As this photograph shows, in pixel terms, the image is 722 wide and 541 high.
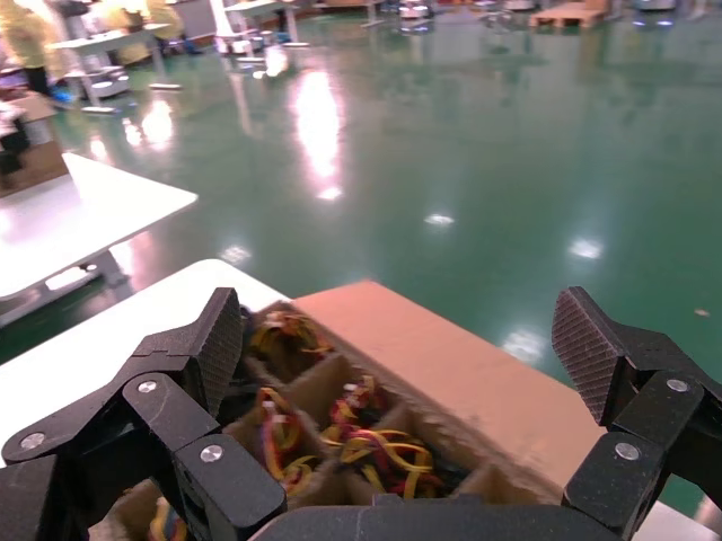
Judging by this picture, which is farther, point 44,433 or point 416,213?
point 416,213

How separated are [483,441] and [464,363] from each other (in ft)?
0.335

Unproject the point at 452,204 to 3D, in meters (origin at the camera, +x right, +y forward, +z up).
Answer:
(0.484, 2.591, 0.347)

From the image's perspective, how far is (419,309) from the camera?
0.575m

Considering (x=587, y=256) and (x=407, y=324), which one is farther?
(x=587, y=256)

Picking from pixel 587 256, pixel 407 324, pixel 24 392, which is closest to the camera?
pixel 407 324

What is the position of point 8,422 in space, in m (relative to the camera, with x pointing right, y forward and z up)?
(-0.589, 0.815, -0.254)

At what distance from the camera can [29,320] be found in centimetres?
208.7

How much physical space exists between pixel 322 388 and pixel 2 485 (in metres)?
0.413

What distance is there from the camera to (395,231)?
2.434m

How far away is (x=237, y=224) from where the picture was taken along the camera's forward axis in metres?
2.642

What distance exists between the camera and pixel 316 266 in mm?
2266

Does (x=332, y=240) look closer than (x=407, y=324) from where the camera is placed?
No

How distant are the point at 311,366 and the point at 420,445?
0.520ft

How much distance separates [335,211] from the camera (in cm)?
267.1

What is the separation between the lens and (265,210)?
2.748m

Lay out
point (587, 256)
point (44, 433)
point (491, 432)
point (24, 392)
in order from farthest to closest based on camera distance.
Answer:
point (587, 256) > point (24, 392) > point (491, 432) > point (44, 433)

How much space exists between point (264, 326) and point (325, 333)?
0.068 m

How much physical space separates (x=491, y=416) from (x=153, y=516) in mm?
283

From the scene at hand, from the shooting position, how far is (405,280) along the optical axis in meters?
2.105

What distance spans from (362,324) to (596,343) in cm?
42.0

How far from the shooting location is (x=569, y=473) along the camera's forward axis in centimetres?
35.5

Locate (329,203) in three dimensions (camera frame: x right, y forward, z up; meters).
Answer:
(-0.171, 2.742, 0.373)
